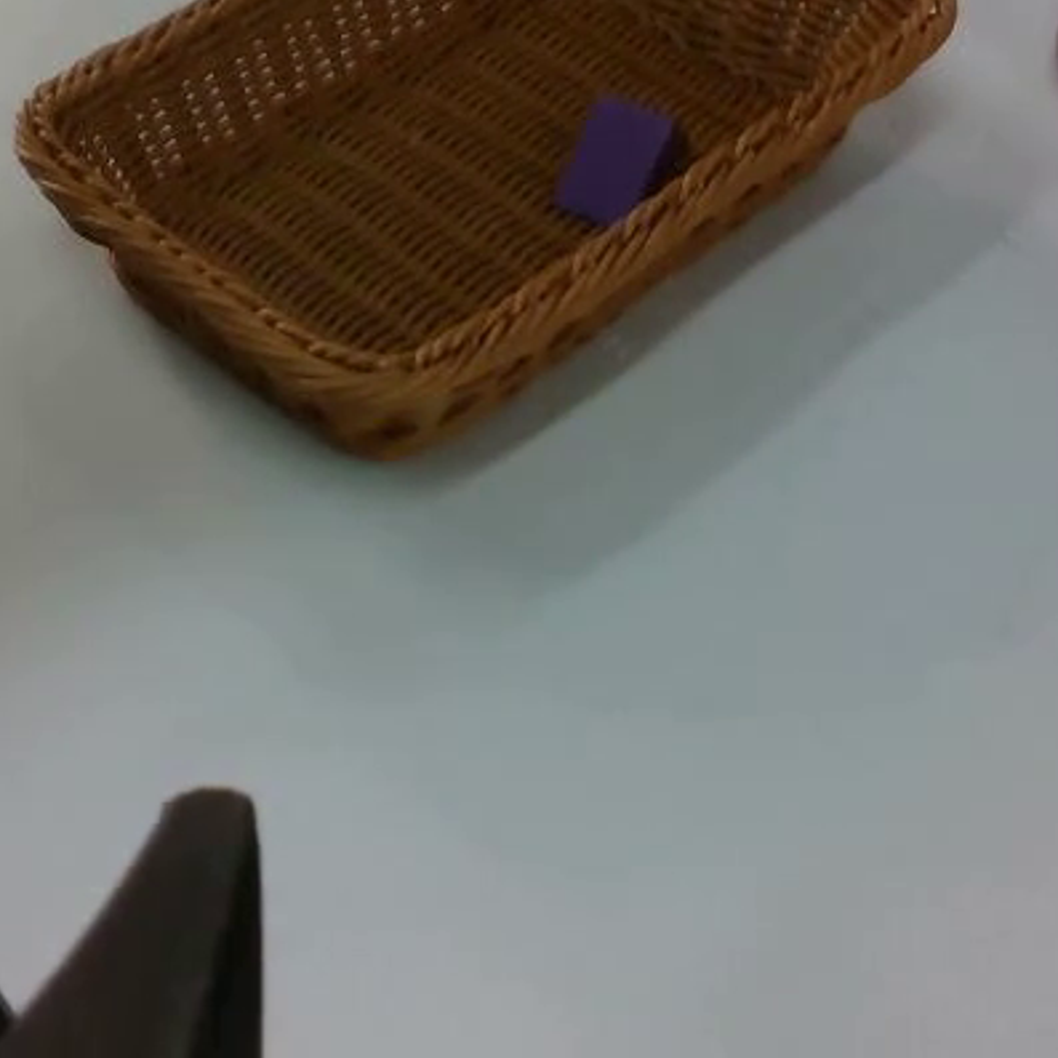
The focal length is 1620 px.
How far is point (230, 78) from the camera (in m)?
0.585
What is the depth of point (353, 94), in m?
0.619
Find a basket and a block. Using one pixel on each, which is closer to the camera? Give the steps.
Basket: pixel (275, 329), depth ≈ 46.4 cm
Block: pixel (619, 158), depth ≈ 55.9 cm
Comparison: 46.4 < 55.9
Closer to the camera: basket
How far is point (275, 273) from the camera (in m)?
0.557
